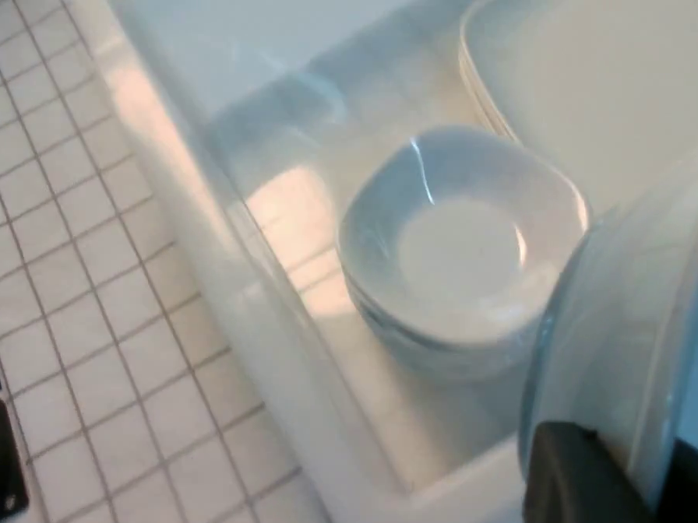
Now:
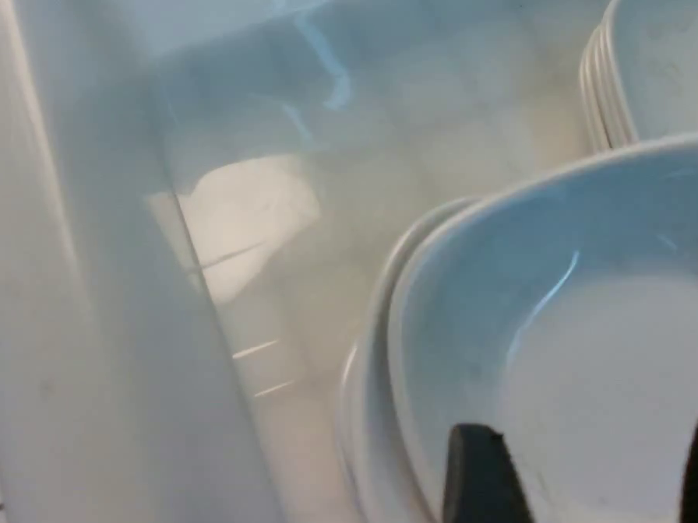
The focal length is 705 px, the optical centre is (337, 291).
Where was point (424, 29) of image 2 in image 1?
[376, 69]
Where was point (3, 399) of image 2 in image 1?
[188, 250]
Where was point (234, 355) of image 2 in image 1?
[289, 276]
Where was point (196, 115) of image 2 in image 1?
[244, 146]
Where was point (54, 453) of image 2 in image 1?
[214, 266]
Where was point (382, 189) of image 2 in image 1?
[364, 167]
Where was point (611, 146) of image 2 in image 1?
[485, 111]
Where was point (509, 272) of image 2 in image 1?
[422, 178]
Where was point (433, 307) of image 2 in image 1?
[384, 202]
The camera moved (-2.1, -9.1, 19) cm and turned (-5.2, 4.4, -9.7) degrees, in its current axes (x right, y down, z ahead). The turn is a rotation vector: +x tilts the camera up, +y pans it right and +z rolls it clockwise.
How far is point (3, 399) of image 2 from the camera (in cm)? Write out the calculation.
Same point in image 1: (188, 250)
Lens distortion: small
Corrected for the turn = (188, 250) rotated by (5.2, -4.4, 9.7) degrees = (144, 154)
Disparity in y = 154 - 399 = -245 px
Pixels from centre = 154 - 291 = -137 px
Depth = (focal length * move down - pixels from centre * move ahead) / disparity = (705 * (-9.1) - (-137) * 19) / (-245) = (-6415.5 - (-2603)) / (-245) = -3812.5 / (-245) = 15.6 cm
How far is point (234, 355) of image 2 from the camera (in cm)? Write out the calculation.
Same point in image 1: (289, 276)
Lens distortion: small
Corrected for the turn = (289, 276) rotated by (5.2, -4.4, 9.7) degrees = (243, 199)
Disparity in y = 199 - 355 = -156 px
Pixels from centre = 199 - 291 = -92 px
Depth = (focal length * move down - pixels from centre * move ahead) / disparity = (705 * (-9.1) - (-92) * 19) / (-156) = (-6415.5 - (-1748)) / (-156) = -4667.5 / (-156) = 29.9 cm
